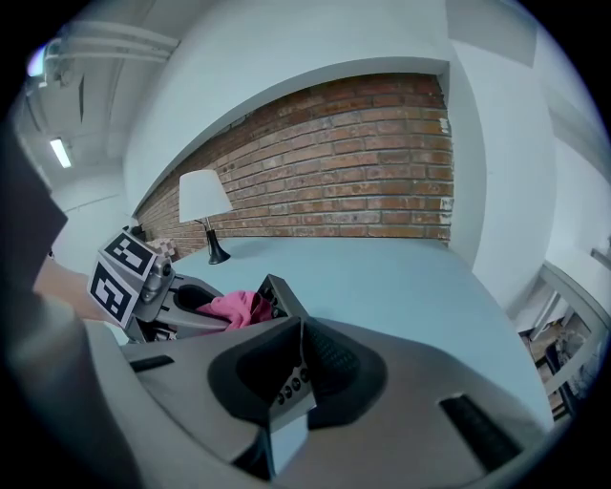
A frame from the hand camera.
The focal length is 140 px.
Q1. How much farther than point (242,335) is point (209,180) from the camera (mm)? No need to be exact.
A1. 354 mm

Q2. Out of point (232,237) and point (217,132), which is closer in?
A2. Point (217,132)

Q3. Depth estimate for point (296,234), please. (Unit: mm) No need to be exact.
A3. 703 mm

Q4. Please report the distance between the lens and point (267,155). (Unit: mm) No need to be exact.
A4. 612 mm

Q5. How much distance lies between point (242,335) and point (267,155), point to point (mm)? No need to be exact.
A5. 734 mm

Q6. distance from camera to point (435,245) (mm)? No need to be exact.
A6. 413 mm

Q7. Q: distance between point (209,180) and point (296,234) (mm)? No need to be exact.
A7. 438 mm

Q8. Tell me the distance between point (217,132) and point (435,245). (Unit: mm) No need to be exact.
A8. 1168 mm

